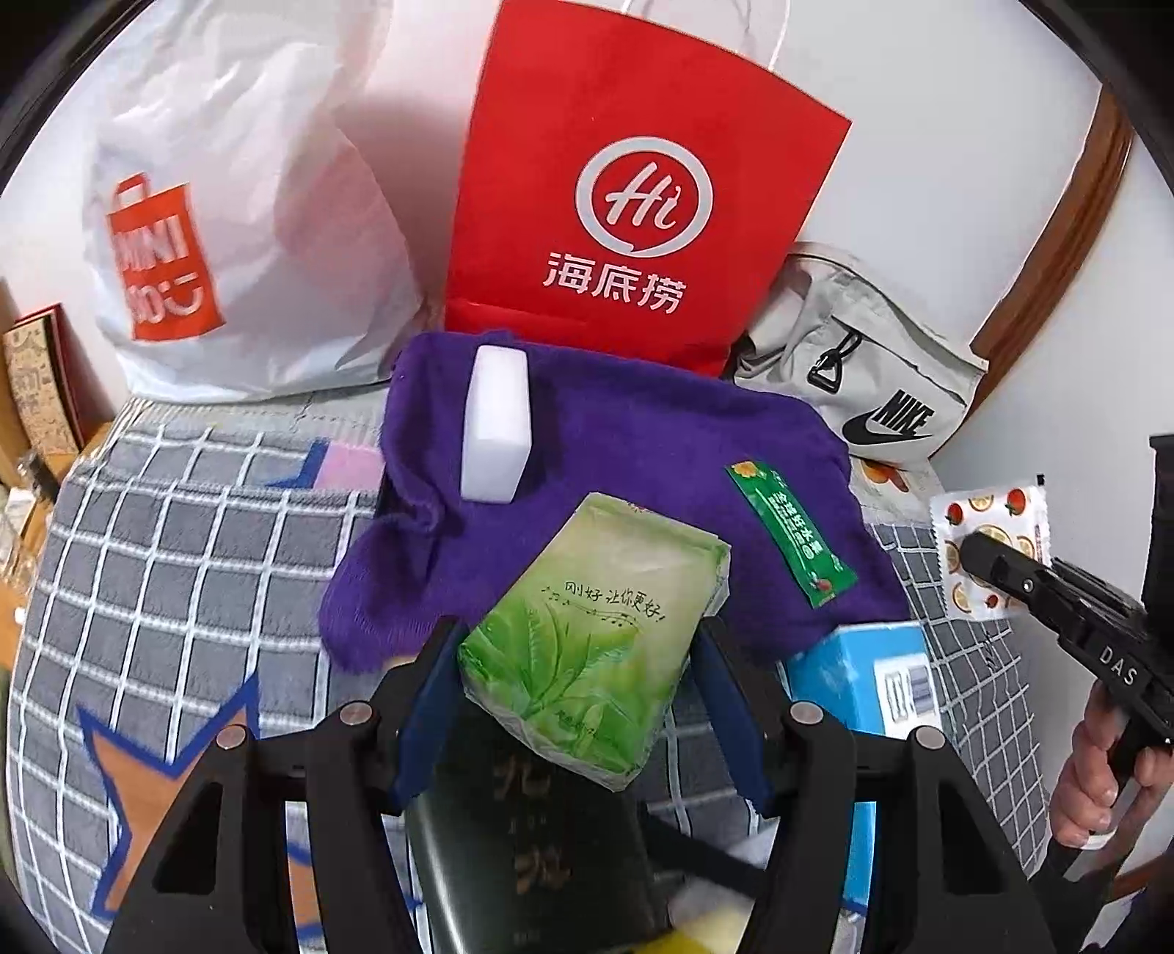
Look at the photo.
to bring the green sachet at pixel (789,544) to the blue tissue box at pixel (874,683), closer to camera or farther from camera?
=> Closer.
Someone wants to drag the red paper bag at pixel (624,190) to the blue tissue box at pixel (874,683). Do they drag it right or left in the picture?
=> Right.
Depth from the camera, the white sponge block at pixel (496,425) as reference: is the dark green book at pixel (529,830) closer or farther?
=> Closer.
